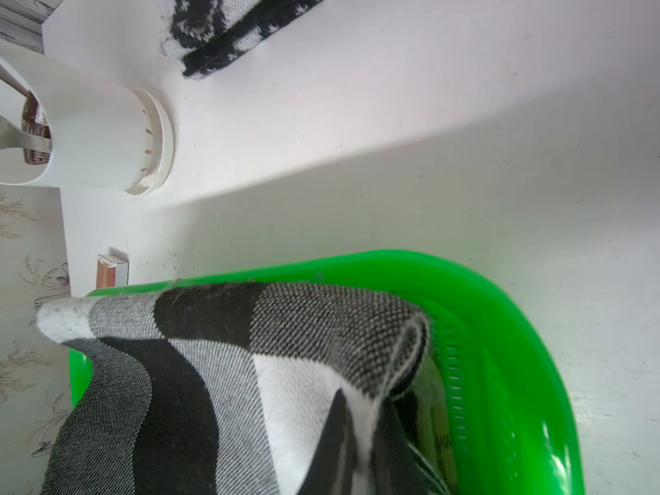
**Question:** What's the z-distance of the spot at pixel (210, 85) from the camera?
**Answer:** 30.1 cm

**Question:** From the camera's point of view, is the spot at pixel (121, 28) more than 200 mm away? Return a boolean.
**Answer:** true

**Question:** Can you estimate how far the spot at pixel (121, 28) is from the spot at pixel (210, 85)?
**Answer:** 19.3 cm

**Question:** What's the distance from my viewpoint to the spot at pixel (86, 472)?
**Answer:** 22.7 cm

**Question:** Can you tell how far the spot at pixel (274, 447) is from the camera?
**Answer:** 12.4 cm

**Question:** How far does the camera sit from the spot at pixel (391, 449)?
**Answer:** 6.8 cm

